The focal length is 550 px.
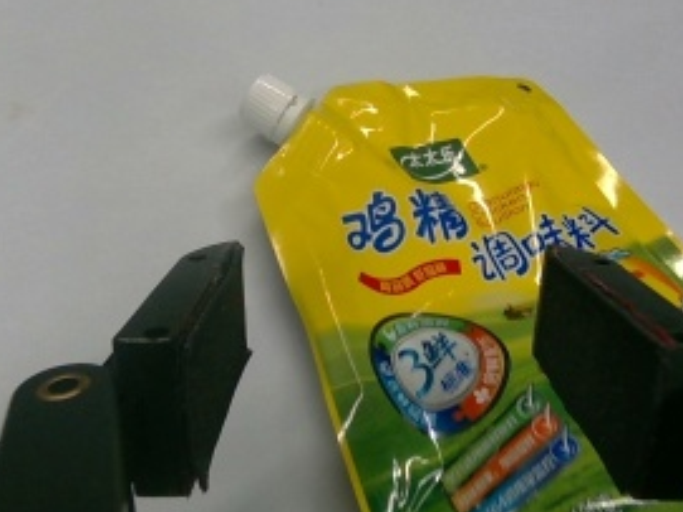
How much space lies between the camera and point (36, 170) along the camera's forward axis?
18.9 centimetres

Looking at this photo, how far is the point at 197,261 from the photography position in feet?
0.308

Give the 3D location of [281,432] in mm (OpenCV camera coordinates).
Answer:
(-17, 49, 153)

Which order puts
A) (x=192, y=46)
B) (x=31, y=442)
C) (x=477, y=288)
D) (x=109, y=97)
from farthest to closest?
(x=192, y=46)
(x=109, y=97)
(x=477, y=288)
(x=31, y=442)

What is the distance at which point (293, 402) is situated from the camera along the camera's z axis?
0.521 ft

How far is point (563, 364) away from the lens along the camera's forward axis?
93 millimetres

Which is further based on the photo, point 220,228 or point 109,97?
point 109,97

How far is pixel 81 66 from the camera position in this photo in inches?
8.68

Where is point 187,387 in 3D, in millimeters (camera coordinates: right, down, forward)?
(-20, 17, 71)

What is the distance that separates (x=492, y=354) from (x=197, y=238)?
0.101 m

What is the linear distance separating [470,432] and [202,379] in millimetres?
89

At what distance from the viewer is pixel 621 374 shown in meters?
0.077

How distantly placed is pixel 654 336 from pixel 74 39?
0.798 ft

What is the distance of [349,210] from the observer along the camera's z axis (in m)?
0.186

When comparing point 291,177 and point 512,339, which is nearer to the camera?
point 512,339

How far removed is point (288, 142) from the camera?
192 millimetres

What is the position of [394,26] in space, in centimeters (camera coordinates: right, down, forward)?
(2.6, -11.3, 26.7)

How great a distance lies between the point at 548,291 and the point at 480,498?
2.36 inches

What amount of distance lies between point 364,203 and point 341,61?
0.296 feet

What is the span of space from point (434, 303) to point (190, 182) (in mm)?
96

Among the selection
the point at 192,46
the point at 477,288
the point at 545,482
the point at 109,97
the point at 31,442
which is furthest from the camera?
the point at 192,46

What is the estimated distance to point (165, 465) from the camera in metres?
0.072

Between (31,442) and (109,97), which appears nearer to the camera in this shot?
(31,442)
